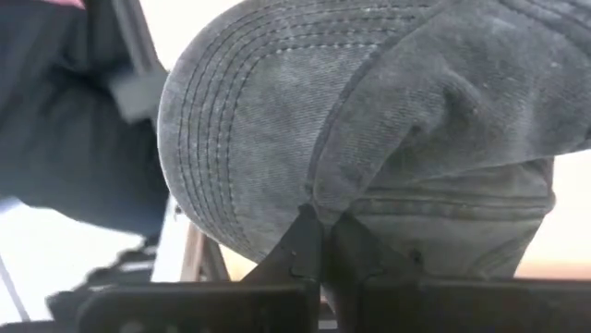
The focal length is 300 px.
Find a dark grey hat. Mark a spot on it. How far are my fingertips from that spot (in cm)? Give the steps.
Where the fingertips would meet: pixel (324, 218), depth ≈ 10.9 cm
Dark grey hat: pixel (357, 105), depth ≈ 8.9 cm
Ahead = object depth − fingertip depth = 8.9 − 10.9 = -2.0 cm
Right of the fingertips ≈ 0.8 cm
Down from the fingertips ≈ -3.7 cm
Distance = √(ahead² + right² + down²) = √((-2.0)² + 0.8² + (-3.7)²) = 4.3 cm
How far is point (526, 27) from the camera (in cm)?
8.2
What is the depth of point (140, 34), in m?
0.213
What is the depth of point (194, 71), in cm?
9.7
